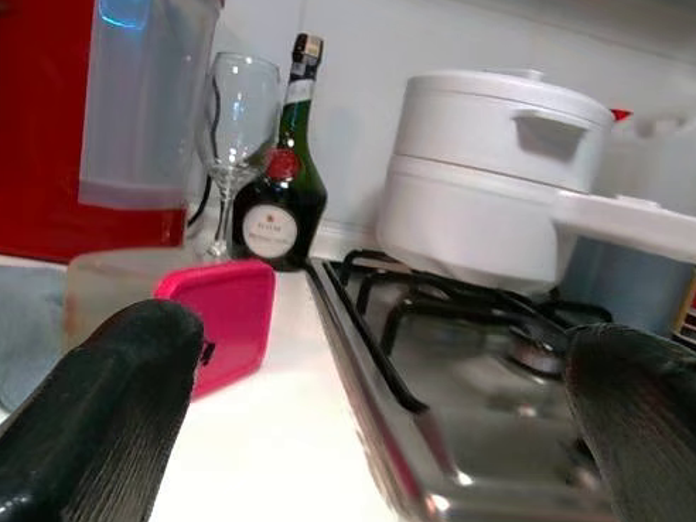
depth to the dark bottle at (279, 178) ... 23 inches
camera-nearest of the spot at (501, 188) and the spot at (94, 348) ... the spot at (94, 348)
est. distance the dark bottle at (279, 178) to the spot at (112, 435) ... 21 inches
